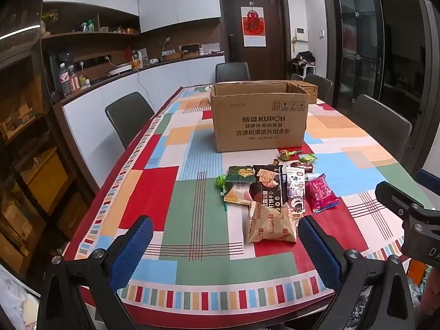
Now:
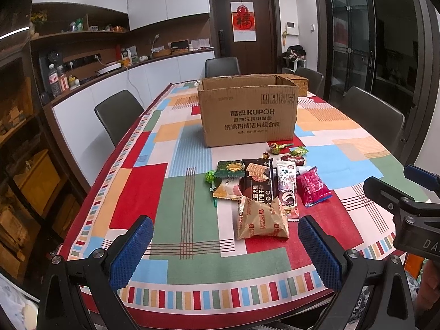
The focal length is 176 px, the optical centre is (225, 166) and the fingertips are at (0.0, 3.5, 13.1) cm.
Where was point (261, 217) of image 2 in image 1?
[270, 222]
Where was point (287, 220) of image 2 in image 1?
[295, 225]
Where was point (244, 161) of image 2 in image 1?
[255, 167]
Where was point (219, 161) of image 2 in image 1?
[230, 166]
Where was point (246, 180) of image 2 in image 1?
[256, 186]
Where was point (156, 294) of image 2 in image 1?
[164, 294]
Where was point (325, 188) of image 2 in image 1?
[333, 195]
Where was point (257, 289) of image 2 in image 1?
[264, 292]
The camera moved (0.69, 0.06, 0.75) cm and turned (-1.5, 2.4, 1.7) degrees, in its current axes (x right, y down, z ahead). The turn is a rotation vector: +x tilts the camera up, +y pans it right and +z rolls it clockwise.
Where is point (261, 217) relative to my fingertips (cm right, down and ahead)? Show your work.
Match in image 1: (270, 222)
Lens distortion: small
Corrected for the turn = (270, 222) rotated by (1.5, -2.4, -1.7) degrees = (263, 215)
Parallax in x = 263 - 261 = 2 px, too small to triangulate
Estimated depth ~ 23.2 cm
Right of the camera ~ 5.0 cm
Down from the camera ~ 7.0 cm
From the fingertips = (right, down, depth) - fingertips = (5.0, 7.0, 23.2) - (0.0, 3.5, 13.1) = (5.0, 3.5, 10.1) cm
Between the fingers? no
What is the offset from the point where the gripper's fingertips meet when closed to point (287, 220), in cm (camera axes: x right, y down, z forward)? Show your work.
Match in image 1: (295, 225)
Lens distortion: too large to triangulate
Estimated depth ~ 25.2 cm
Right of the camera ~ 9.6 cm
Down from the camera ~ 8.2 cm
From the fingertips = (right, down, depth) - fingertips = (9.6, 8.2, 25.2) - (0.0, 3.5, 13.1) = (9.6, 4.7, 12.1) cm
Between the fingers? no
